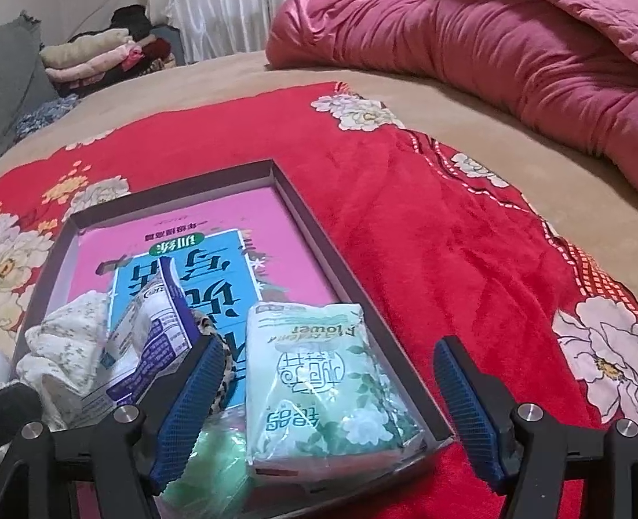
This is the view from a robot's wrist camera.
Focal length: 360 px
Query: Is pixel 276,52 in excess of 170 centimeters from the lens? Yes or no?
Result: no
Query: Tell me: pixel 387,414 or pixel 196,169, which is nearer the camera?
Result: pixel 387,414
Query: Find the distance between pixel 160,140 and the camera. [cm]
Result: 51.8 centimeters
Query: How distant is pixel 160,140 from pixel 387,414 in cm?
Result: 55.0 centimeters
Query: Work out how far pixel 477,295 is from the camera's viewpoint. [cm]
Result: 21.5 centimeters
